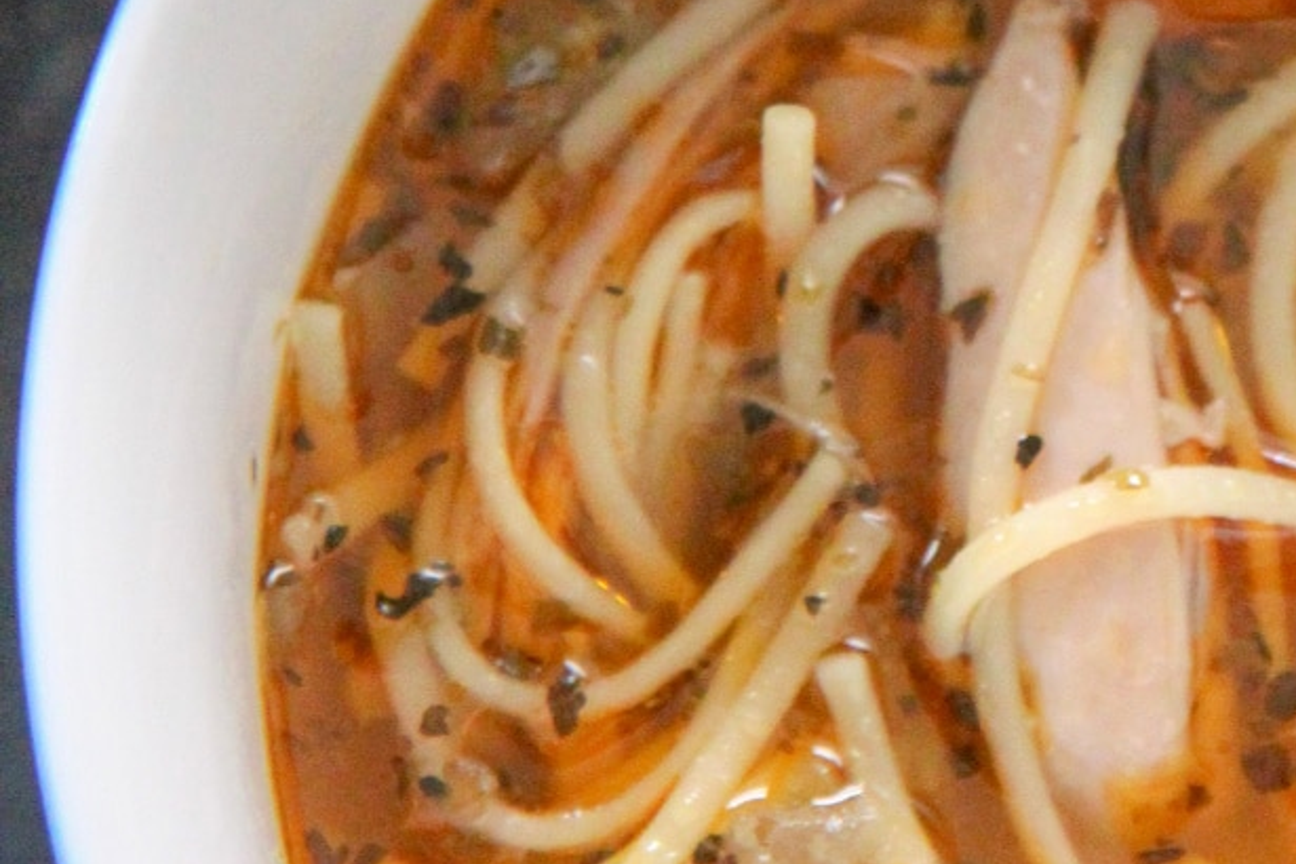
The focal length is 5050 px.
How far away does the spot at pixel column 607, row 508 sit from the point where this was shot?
28.1 cm

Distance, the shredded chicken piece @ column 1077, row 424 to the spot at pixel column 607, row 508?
2.7 cm

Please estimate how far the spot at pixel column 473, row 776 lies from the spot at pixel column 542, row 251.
2.9 cm

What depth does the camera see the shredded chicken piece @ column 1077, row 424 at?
28.7 cm

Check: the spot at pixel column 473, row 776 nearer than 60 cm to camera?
yes

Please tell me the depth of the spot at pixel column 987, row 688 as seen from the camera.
28.5 cm

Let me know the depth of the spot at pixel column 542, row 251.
28.0 cm

